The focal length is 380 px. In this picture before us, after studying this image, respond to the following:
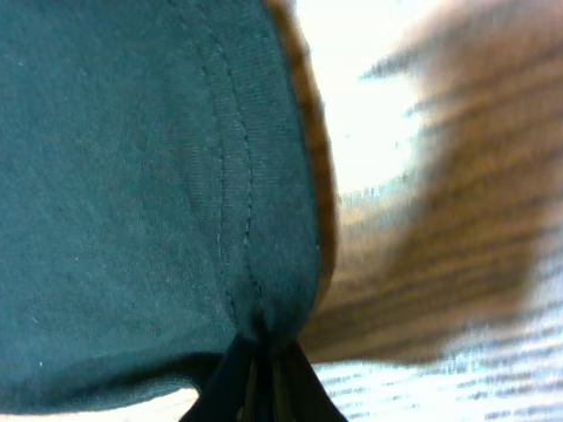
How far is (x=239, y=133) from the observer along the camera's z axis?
7.6 cm

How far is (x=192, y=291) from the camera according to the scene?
91 mm

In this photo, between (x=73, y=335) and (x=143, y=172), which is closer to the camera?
(x=143, y=172)

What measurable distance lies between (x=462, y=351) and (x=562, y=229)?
0.031 meters

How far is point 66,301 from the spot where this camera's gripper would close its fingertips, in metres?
0.057

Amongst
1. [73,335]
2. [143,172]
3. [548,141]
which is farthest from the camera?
[73,335]

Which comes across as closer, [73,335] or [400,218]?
[400,218]

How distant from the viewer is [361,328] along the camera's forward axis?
0.087m

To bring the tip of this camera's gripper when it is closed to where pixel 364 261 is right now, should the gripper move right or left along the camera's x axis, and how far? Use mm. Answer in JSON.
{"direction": "right", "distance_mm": 22}

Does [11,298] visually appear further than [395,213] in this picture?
Yes

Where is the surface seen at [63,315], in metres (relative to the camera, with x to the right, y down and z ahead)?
(-0.062, 0.030, 0.106)

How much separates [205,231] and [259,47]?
0.133 ft

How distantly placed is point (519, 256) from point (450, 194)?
0.017 m

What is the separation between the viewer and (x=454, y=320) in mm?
79

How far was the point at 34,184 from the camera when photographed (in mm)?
93

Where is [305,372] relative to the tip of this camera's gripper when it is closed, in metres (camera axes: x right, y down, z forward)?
(0.009, -0.005, -0.026)

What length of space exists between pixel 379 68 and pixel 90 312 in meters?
0.094

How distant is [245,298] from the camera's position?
0.288 ft

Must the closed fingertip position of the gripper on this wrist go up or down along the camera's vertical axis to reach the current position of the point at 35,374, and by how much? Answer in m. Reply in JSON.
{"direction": "down", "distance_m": 0.020}

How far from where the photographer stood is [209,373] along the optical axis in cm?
10.1

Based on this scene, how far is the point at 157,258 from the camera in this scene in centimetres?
9.1

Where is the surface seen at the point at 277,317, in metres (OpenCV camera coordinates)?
(-0.001, 0.024, 0.088)

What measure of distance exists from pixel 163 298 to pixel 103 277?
1.8cm

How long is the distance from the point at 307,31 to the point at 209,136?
0.091 ft

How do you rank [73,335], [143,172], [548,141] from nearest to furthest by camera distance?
[548,141], [143,172], [73,335]

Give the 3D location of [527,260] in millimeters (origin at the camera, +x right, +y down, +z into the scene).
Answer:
(45, 9, 71)

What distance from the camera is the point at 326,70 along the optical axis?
70 mm
